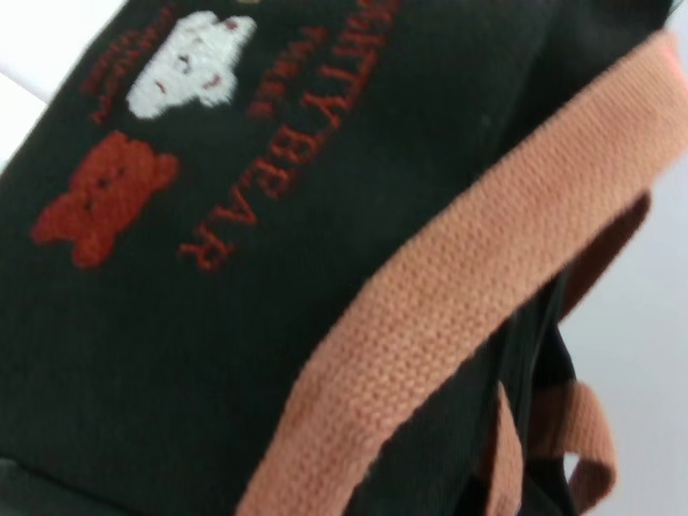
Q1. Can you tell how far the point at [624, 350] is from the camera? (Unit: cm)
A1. 49.5 cm

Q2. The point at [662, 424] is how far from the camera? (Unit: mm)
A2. 463 mm

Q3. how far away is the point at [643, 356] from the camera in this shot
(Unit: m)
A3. 0.485 m

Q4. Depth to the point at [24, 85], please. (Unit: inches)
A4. 28.1 in

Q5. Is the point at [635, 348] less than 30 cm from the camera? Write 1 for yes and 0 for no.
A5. 0

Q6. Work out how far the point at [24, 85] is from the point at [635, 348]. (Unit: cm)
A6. 66.1 cm

